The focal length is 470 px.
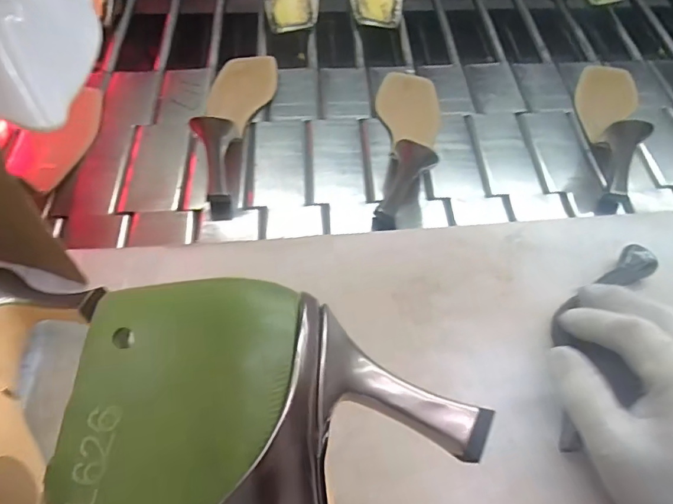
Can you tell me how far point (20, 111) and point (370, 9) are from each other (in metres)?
0.469

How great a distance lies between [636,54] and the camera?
64.0cm

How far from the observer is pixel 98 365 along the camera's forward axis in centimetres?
17.0

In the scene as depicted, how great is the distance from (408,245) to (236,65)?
355mm

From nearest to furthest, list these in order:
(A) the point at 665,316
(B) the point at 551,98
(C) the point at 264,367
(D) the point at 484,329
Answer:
(C) the point at 264,367 < (A) the point at 665,316 < (D) the point at 484,329 < (B) the point at 551,98

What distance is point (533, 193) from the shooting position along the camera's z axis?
0.498 meters

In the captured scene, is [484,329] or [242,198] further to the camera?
[242,198]

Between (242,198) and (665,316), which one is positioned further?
(242,198)

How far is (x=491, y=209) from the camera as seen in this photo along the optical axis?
48.8 centimetres

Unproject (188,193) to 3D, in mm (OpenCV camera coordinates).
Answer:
(-151, -60, 494)

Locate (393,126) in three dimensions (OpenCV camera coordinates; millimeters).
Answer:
(67, -147, 547)

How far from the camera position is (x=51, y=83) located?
361mm

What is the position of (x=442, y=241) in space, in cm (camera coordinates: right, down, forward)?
(9.0, -0.9, 39.5)

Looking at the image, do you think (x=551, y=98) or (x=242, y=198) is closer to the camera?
(x=242, y=198)

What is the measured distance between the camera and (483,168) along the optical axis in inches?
20.40

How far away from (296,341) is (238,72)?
19.79 inches

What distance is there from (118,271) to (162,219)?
0.346 feet

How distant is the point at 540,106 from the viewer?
568 mm

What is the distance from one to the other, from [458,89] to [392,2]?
163 mm

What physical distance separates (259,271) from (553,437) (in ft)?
0.810

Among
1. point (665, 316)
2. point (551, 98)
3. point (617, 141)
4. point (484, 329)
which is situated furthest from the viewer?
point (551, 98)

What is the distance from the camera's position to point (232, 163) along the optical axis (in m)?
0.521

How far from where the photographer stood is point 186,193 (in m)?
0.495
